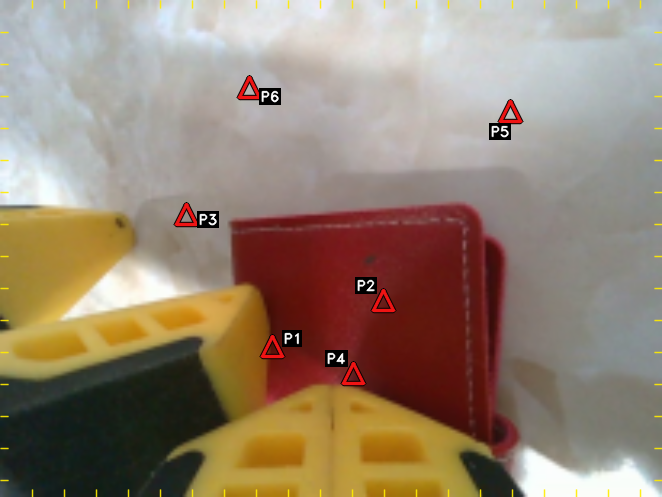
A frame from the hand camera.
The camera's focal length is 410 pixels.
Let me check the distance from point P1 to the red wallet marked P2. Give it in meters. 0.039
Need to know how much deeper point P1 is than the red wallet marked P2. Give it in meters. 0.023
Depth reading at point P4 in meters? 0.097
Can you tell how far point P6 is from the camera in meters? 0.123
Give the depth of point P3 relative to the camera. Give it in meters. 0.152
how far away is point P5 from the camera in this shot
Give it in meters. 0.082
